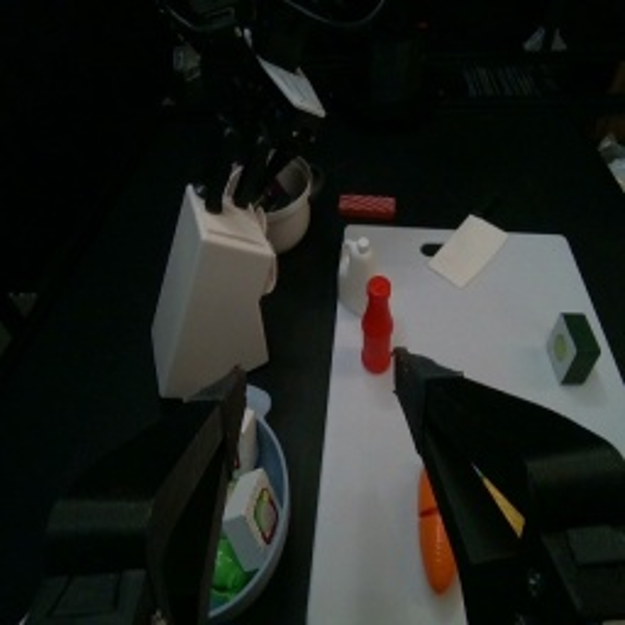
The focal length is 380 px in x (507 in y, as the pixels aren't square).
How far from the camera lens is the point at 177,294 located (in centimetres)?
35.7

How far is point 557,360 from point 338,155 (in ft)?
1.299

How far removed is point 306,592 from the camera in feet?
0.967

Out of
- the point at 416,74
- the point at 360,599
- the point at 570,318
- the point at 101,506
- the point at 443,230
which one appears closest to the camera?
the point at 101,506

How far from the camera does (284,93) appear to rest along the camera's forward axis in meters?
0.312

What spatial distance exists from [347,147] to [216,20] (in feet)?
1.238

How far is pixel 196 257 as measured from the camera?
1.044 ft

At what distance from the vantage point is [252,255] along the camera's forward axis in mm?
337

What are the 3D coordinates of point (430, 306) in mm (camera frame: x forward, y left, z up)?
(439, -134, 8)

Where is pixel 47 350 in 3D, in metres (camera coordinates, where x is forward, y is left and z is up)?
(0.454, 0.319, -0.031)

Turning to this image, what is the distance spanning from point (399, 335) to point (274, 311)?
0.480ft

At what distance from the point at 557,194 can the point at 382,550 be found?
0.459 meters

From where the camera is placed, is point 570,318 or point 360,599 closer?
point 360,599

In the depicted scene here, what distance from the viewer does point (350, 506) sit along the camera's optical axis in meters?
0.326

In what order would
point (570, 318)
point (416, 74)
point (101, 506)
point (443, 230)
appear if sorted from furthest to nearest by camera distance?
1. point (416, 74)
2. point (443, 230)
3. point (570, 318)
4. point (101, 506)

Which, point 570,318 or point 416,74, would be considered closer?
point 570,318

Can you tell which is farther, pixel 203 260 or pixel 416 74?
pixel 416 74

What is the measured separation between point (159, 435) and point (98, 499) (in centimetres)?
1.9

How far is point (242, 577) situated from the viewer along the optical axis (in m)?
0.278

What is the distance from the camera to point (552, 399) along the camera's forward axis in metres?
0.366

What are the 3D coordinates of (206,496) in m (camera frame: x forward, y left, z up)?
(0.096, 0.027, -0.034)

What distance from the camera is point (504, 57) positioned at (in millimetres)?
731

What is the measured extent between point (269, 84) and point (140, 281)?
293 mm
